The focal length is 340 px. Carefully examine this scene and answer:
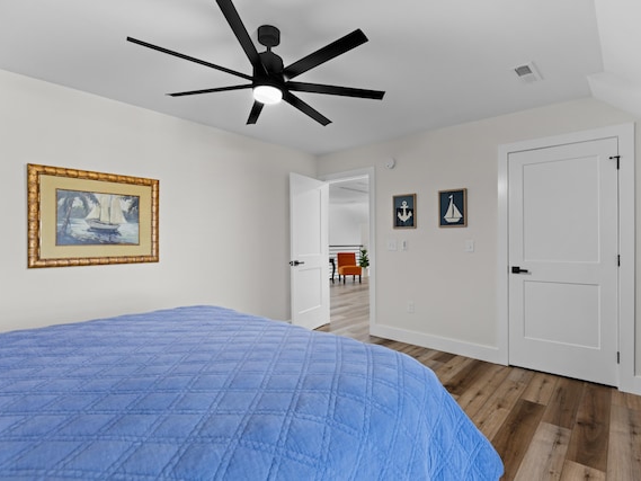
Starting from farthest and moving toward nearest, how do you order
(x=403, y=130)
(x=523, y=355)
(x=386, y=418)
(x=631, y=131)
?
(x=403, y=130)
(x=523, y=355)
(x=631, y=131)
(x=386, y=418)

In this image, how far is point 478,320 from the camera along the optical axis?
11.0 feet

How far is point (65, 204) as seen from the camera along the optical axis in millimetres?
2738

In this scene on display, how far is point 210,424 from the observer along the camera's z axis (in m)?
0.88

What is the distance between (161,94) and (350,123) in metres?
1.72

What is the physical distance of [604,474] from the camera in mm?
1692

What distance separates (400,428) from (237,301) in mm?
3070

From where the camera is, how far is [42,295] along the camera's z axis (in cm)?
265

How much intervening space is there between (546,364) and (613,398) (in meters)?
0.52

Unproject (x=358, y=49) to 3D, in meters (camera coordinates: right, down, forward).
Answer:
(0.24, -1.19, 2.11)

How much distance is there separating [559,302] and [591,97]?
173cm

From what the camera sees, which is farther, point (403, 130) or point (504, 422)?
point (403, 130)

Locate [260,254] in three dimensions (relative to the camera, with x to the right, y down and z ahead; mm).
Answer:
(-700, 160, 4088)

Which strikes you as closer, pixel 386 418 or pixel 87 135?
pixel 386 418

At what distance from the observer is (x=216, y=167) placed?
3.71 meters

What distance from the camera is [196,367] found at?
1247 millimetres

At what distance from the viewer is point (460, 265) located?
348 centimetres

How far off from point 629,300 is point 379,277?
2315 mm

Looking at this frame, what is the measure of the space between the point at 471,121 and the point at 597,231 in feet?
4.90

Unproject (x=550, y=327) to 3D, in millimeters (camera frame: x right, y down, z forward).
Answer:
(2036, 768, 2949)

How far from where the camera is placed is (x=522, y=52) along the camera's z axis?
2.11 m

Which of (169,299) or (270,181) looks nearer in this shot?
(169,299)

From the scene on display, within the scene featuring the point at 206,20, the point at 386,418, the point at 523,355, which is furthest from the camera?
the point at 523,355
